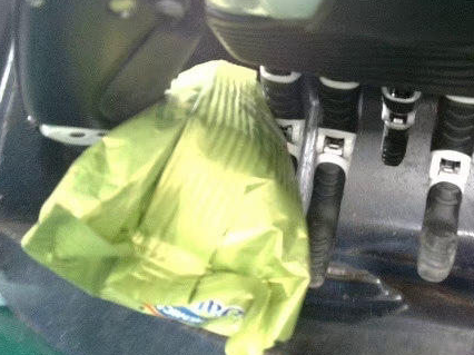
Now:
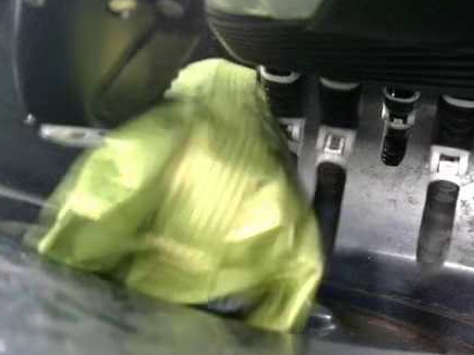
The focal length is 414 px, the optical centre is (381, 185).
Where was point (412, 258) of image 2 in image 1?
hidden
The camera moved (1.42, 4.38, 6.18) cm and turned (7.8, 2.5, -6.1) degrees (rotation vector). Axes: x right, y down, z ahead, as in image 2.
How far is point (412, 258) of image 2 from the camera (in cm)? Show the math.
Same point in image 1: hidden, so can't triangulate
Estimated depth ≈ 30.4 cm
